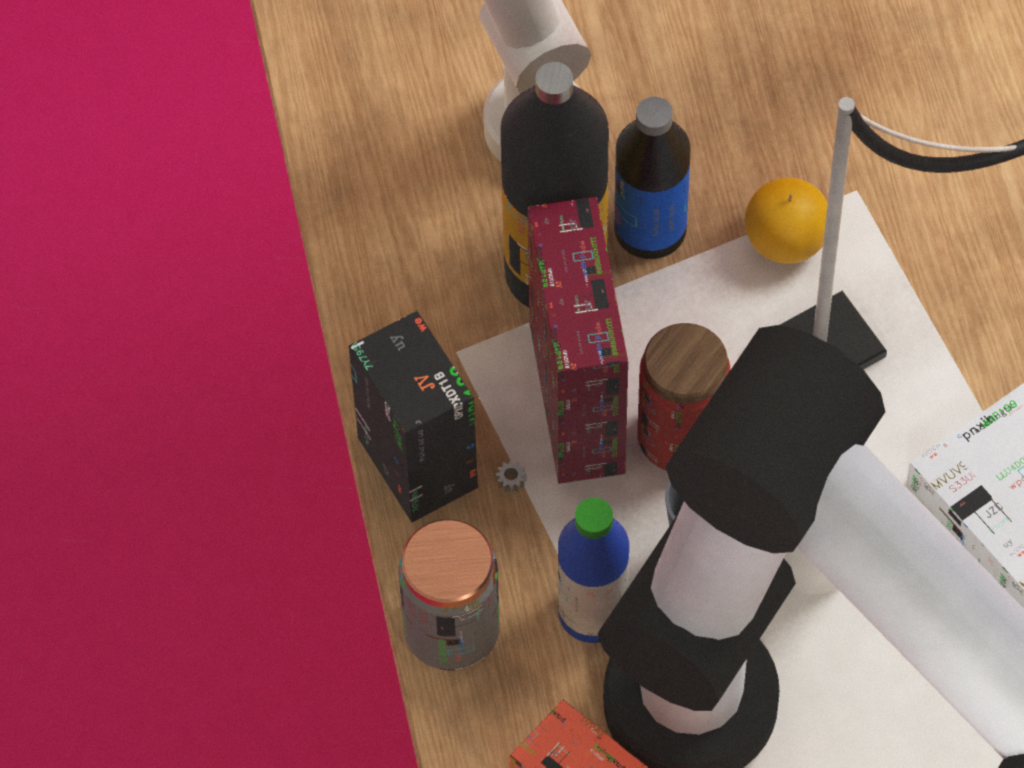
So how far away from us is the bottle at column 652, row 182 in this picture? Use a full sentence.

The scene depth at the bottle at column 652, row 182 is 3.42 meters.

Looking at this photo, what's the depth of the box at column 577, row 339? Use a full sentence.

The box at column 577, row 339 has a depth from the camera of 3.27 meters.

Estimate how far from the lens the jar at column 676, row 386 is. Use a full sentence.

Relative to the camera, the jar at column 676, row 386 sits at a depth of 3.32 meters.

Is point column 975, row 439 less than 6 meters out from the lens? Reply YES or NO.

YES

Which of point column 562, row 717 and point column 374, row 623 is at the greater distance from the camera? Use a full sentence.

Given point column 562, row 717 and point column 374, row 623, the farther one from the lens is point column 374, row 623.

Say which is nearer to the lens: point column 179, row 3 or point column 791, row 559. Use a full sentence.

Of point column 791, row 559 and point column 179, row 3, the one nearer the lens is point column 791, row 559.

From this vantage point, how far off is point column 548, row 111? Use a full sentence.

The z-distance from the camera to point column 548, row 111 is 3.27 meters.

camera to point column 5, row 480 distance pls
Use a full sentence.

Along the camera's viewing axis, point column 5, row 480 is 4.44 meters out.

